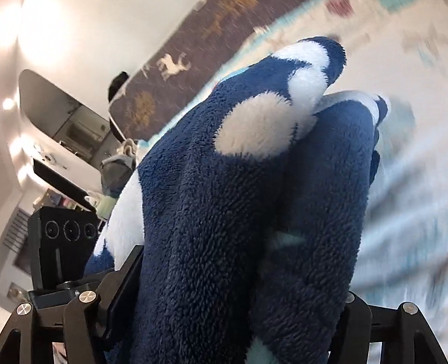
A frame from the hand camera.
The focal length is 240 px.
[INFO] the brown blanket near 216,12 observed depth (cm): 87
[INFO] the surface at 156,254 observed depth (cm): 8
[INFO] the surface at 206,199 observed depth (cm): 7
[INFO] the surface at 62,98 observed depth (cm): 281
